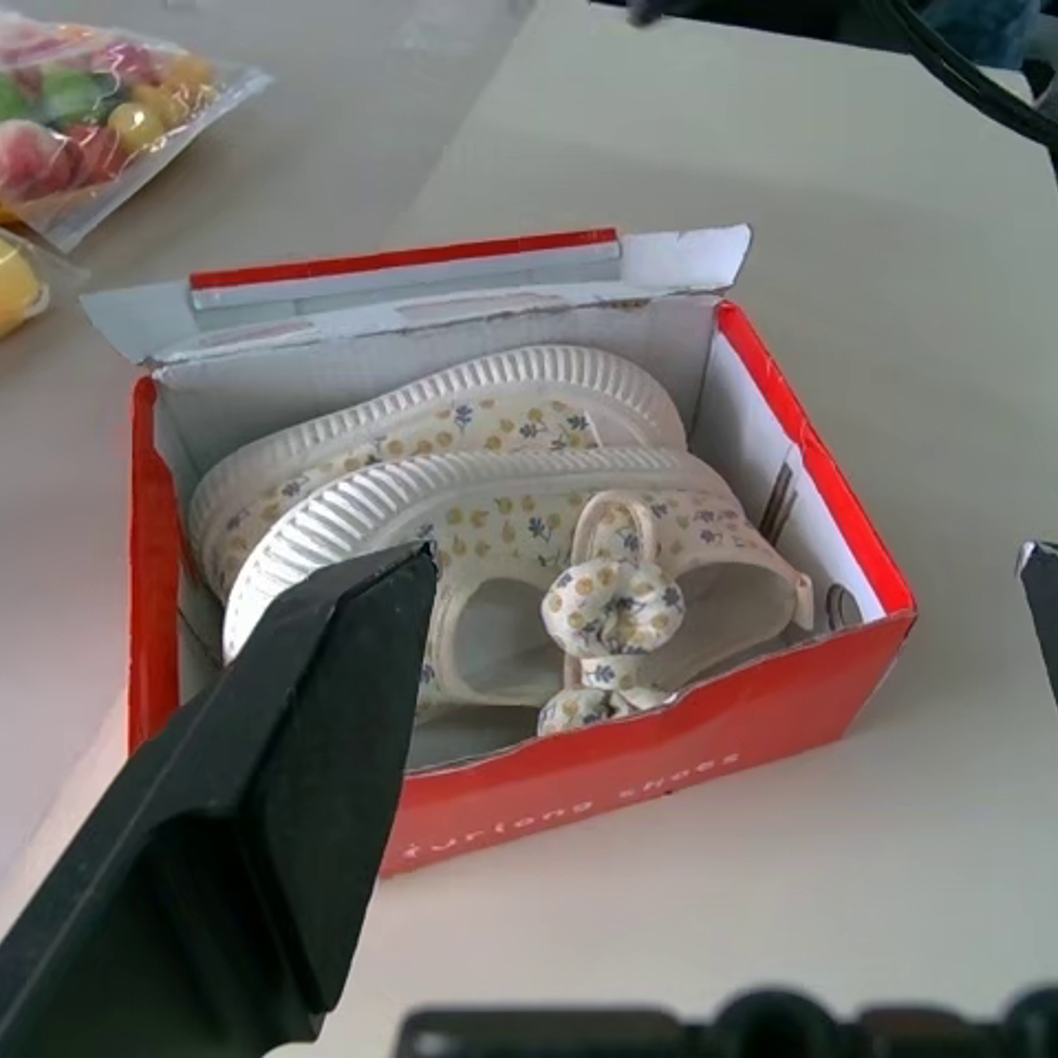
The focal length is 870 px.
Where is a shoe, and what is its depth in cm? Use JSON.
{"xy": [501, 519], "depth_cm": 22.8}
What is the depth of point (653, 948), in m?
0.23
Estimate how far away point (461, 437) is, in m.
0.26
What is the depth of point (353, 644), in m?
0.08
